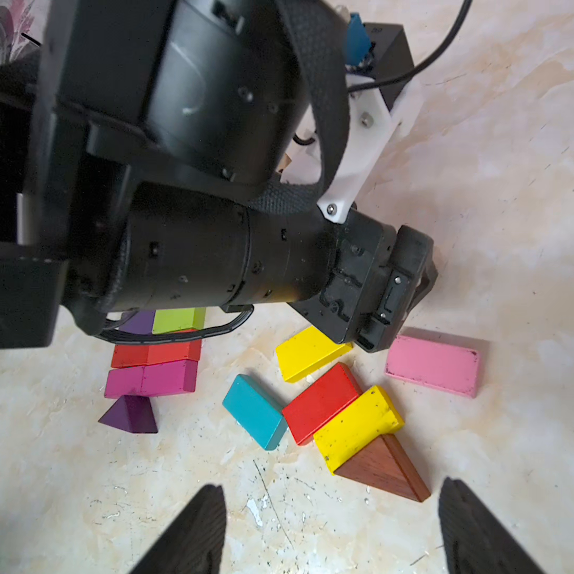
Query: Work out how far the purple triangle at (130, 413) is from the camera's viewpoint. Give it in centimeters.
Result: 34.5 centimeters from the camera.
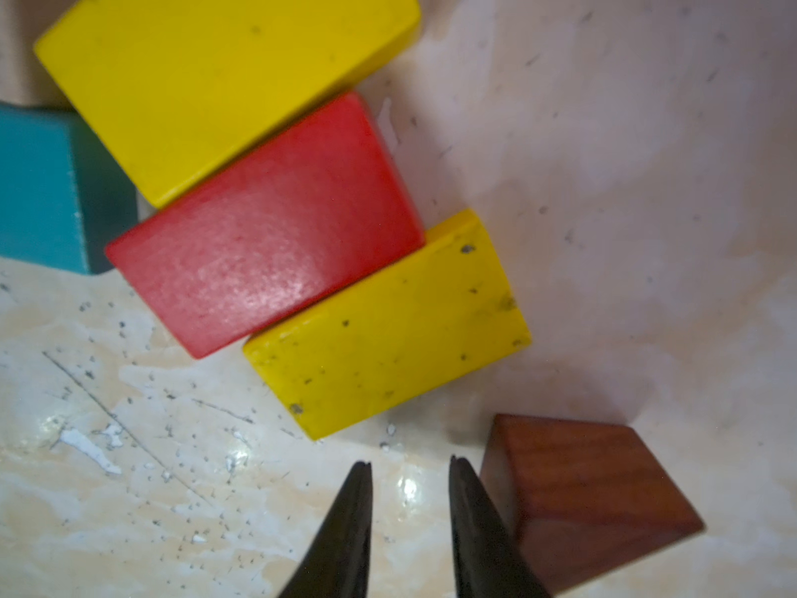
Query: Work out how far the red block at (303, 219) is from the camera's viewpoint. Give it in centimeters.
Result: 6.9 centimeters from the camera.
